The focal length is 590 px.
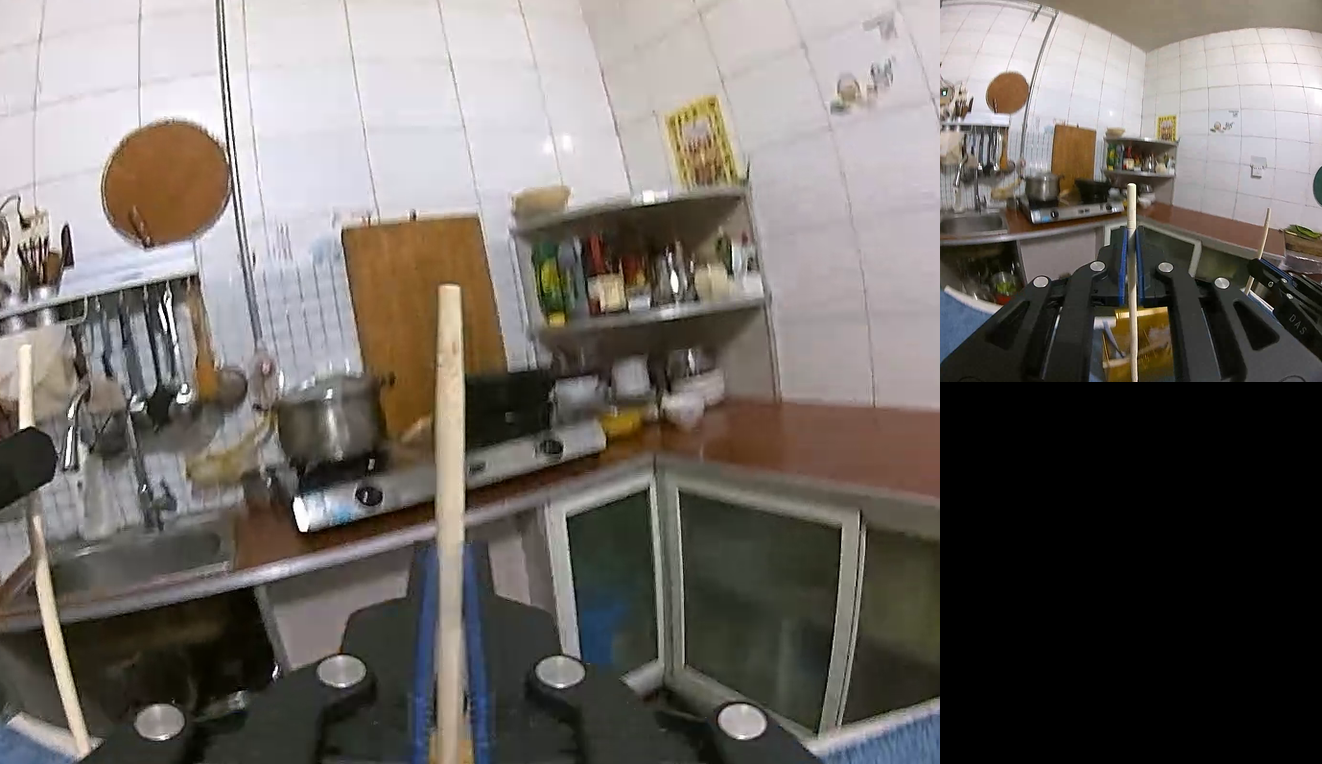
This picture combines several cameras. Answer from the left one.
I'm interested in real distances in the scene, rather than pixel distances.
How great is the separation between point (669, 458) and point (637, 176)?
1154 millimetres

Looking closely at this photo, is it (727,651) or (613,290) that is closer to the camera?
(727,651)

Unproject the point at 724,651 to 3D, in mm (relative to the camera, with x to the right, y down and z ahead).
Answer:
(615, 634, 1206)

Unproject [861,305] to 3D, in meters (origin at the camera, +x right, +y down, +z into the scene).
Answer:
(1.018, -0.209, 1.286)

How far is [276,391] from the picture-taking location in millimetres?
1460

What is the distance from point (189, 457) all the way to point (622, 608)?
1.16m

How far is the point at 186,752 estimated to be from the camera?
58 mm

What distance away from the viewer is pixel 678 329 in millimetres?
1904

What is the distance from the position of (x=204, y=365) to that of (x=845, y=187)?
67.43 inches

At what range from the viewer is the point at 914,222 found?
1084mm

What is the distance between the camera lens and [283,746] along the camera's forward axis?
60mm

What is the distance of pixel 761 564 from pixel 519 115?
60.81 inches

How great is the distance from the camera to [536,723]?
7.1cm

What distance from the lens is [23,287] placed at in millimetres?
1181

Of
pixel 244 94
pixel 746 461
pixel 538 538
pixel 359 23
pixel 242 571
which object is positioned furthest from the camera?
pixel 359 23

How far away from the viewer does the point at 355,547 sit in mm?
1021

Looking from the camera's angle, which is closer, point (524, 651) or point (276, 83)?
point (524, 651)

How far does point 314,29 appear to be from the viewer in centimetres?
155.5

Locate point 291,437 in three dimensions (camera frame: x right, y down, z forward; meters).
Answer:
(-0.378, 0.116, 1.215)

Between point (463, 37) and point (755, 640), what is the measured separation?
1.97 m

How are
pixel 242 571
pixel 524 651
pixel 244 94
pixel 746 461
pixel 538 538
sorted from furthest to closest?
pixel 244 94, pixel 538 538, pixel 746 461, pixel 242 571, pixel 524 651

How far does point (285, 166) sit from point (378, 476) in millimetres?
951
